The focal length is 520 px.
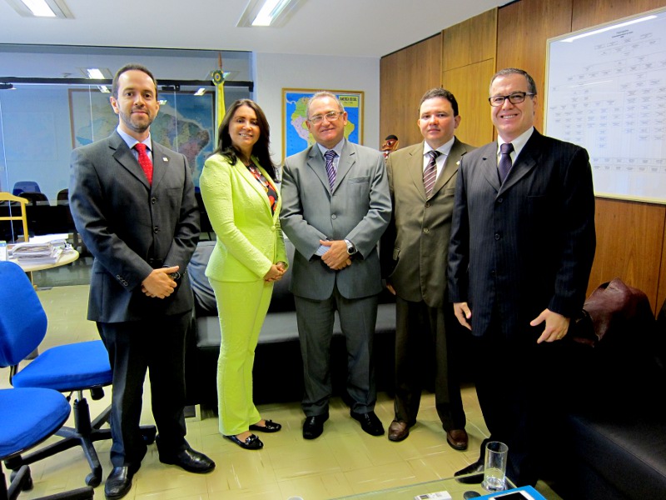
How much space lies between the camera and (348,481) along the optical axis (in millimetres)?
2309

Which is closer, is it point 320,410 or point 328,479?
point 328,479

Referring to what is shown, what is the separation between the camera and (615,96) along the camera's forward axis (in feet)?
9.96

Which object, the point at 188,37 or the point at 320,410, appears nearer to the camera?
the point at 320,410

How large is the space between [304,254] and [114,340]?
0.92 metres

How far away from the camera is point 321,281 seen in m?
2.56

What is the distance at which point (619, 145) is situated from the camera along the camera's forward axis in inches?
119

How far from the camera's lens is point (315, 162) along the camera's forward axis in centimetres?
260

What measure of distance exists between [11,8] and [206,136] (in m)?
2.67

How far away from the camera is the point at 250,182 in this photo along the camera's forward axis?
2406 mm

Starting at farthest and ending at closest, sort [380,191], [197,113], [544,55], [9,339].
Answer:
[197,113]
[544,55]
[380,191]
[9,339]

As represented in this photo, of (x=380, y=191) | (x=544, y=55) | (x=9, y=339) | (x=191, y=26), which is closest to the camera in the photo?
(x=9, y=339)

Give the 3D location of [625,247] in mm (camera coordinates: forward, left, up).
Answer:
(3012, -1687, 17)

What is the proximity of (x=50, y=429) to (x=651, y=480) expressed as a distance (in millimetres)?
2041

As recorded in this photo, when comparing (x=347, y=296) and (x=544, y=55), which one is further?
(x=544, y=55)

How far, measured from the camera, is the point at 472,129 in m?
4.57

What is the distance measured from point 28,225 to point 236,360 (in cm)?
492

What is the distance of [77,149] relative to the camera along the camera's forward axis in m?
2.06

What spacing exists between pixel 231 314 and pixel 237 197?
546mm

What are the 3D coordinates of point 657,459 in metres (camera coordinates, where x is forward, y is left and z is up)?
(1.75, -1.09, -0.70)

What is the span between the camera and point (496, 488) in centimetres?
161

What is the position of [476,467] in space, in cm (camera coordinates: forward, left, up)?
(230, -63, -96)

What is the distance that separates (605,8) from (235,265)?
268cm
